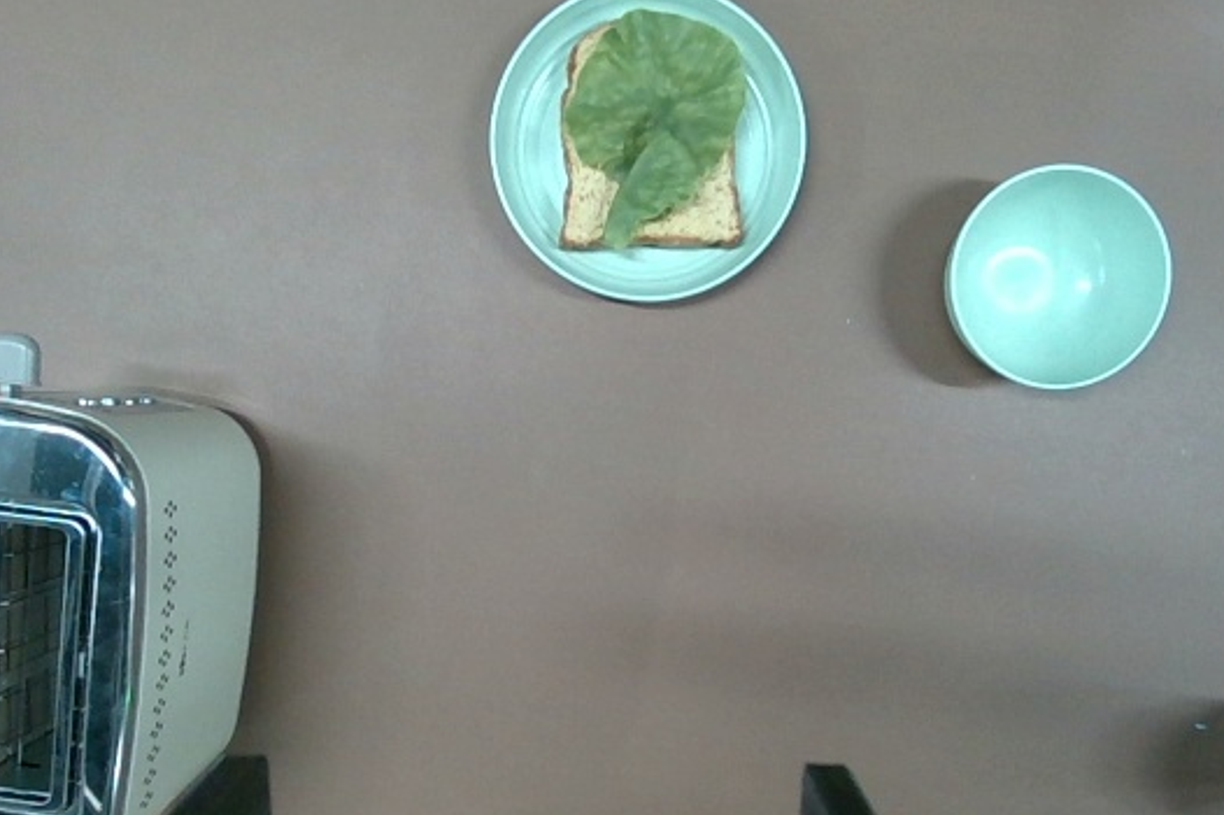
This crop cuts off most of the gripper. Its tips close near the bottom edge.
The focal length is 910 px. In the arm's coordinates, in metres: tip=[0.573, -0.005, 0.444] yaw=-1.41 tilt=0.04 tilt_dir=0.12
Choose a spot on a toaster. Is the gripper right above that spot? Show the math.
Toaster: at (98, 513)
Going straight down, the gripper lands at: (579, 529)
Gap right in the picture ≈ -0.229 m
Gap up in the picture ≈ 0.033 m
Picture right, in the arm's axes = (cos(yaw), sin(yaw)) = (cos(-1.41), sin(-1.41)) = (0.160, -0.987)
Picture up, in the arm's axes = (-sin(yaw), cos(yaw)) = (0.987, 0.160)
Move = gap right · picture right + gap up · picture up = -0.229 · (0.160, -0.987) + 0.033 · (0.987, 0.160) = (-0.004, 0.231) m
New position = tip + move = (0.573, -0.005) + (-0.004, 0.231) = (0.569, 0.226) m
Distance to move = √((-0.004)² + 0.231²) = 0.231 m
Lined up (within 0.02 m)? 0.231 ≥ 0.02, so no
